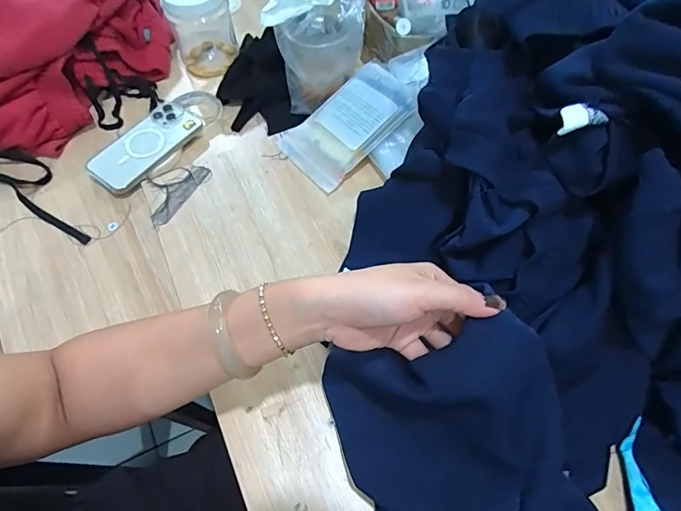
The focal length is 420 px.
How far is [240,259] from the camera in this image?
494mm

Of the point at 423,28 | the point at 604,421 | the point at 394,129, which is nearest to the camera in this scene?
the point at 604,421

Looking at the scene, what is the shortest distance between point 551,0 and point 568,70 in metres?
0.072

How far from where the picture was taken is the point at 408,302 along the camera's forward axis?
0.284m

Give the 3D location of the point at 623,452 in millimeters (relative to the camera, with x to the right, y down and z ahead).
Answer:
(259, 180, 388)

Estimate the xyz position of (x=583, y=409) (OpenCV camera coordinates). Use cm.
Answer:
(22.5, 14.3, 39.4)

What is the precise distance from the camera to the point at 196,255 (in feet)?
1.634

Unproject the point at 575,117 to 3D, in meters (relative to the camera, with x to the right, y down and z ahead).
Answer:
(0.187, -0.110, 0.338)

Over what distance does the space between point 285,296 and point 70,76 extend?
0.582 metres

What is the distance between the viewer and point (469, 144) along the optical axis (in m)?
0.401

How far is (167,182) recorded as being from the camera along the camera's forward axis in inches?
21.60

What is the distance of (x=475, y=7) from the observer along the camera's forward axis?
0.421 metres

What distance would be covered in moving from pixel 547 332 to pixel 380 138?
11.92 inches

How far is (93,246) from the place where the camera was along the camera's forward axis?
554 millimetres

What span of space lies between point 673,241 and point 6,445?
0.474 metres

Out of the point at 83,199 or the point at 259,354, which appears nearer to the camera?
the point at 259,354

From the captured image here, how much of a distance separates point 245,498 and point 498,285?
0.307 m

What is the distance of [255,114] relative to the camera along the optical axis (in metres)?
0.664

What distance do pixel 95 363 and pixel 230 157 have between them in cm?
34.7

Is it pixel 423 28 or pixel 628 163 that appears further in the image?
pixel 423 28

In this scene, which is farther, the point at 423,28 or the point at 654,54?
the point at 423,28

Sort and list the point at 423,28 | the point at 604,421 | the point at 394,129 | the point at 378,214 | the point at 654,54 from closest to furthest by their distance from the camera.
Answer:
the point at 654,54
the point at 604,421
the point at 378,214
the point at 394,129
the point at 423,28

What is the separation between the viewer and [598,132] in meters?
0.351
